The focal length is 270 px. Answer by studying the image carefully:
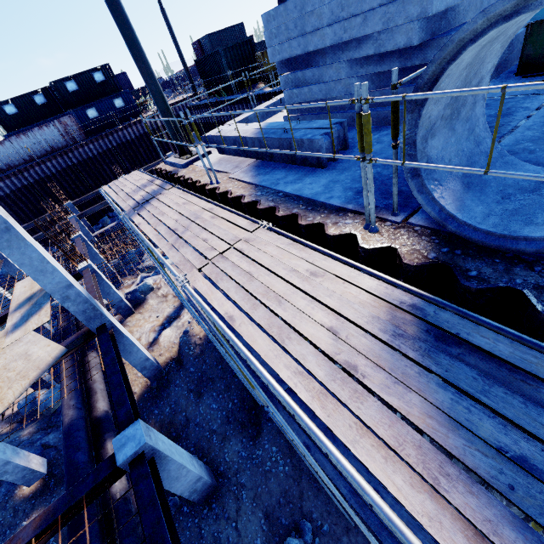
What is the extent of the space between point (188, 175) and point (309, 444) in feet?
22.3

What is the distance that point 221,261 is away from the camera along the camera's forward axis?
12.2 ft

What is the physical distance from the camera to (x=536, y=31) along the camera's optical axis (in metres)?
4.89

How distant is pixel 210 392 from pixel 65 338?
308 inches

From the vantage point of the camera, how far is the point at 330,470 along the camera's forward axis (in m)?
4.95

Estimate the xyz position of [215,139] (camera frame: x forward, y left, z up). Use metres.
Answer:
(7.23, 1.50, 3.52)

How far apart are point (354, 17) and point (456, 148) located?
12.4 ft

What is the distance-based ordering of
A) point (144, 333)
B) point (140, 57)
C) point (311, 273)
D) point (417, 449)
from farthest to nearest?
point (144, 333) → point (140, 57) → point (311, 273) → point (417, 449)

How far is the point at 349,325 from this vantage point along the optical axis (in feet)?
7.72

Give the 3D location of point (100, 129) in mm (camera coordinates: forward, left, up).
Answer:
(28250, 17789, 14787)

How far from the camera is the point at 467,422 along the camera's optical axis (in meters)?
1.60

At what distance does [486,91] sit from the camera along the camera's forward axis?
1625 millimetres

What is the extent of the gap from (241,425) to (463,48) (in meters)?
9.70

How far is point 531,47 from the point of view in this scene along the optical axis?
5039mm

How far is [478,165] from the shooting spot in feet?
9.22

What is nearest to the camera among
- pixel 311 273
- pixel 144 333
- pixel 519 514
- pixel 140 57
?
pixel 311 273

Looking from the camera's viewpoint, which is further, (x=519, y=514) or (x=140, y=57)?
(x=140, y=57)

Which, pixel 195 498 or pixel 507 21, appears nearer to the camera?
pixel 507 21

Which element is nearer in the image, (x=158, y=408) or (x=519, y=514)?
(x=519, y=514)

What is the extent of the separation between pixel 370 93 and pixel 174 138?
17.2ft

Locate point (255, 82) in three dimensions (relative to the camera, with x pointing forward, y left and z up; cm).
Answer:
(1861, 113, 1300)

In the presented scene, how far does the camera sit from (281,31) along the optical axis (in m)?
6.02

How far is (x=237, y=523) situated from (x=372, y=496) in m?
7.39
